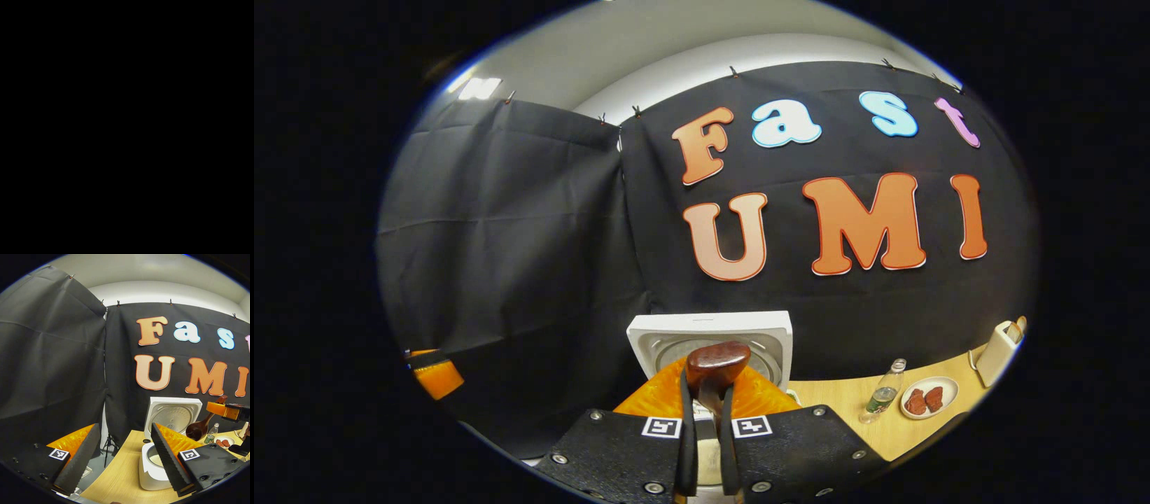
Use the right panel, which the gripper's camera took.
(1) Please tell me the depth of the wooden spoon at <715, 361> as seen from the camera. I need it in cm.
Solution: 10.0cm
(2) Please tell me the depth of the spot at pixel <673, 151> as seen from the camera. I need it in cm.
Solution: 83.2cm
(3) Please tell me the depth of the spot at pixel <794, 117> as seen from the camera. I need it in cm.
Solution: 58.2cm
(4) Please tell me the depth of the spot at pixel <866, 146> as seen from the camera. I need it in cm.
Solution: 47.6cm
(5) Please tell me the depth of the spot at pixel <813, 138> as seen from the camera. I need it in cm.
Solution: 56.3cm
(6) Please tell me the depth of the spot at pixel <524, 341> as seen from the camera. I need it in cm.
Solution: 46.5cm
